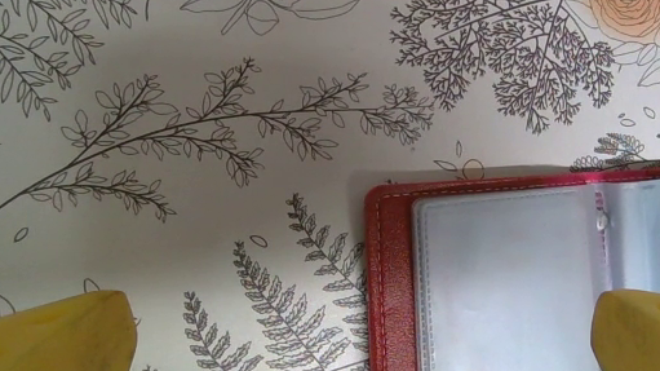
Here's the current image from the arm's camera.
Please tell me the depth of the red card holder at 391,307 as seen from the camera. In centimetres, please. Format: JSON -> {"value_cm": 14}
